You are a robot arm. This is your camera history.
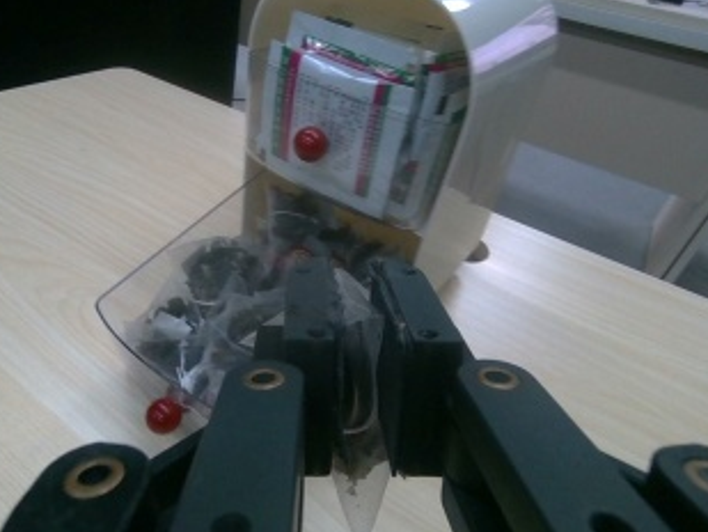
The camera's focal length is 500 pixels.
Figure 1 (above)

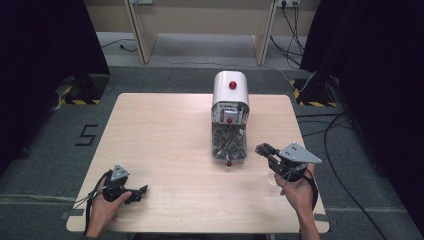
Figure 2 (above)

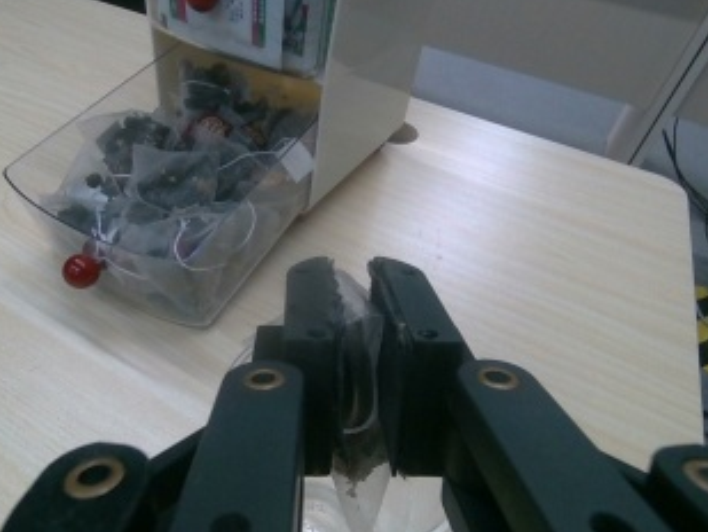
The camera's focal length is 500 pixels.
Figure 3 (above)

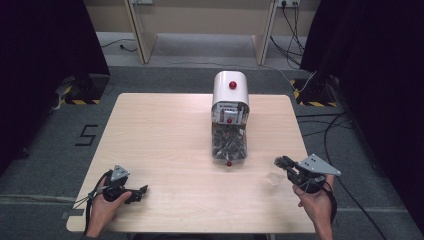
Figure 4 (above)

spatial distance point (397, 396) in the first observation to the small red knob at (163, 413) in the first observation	183 mm
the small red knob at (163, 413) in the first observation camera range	227 mm
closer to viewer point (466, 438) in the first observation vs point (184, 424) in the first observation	point (466, 438) in the first observation
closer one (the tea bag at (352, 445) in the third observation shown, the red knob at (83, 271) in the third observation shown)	the tea bag
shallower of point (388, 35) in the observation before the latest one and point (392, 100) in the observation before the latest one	point (388, 35) in the observation before the latest one
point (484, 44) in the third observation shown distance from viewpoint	1500 mm
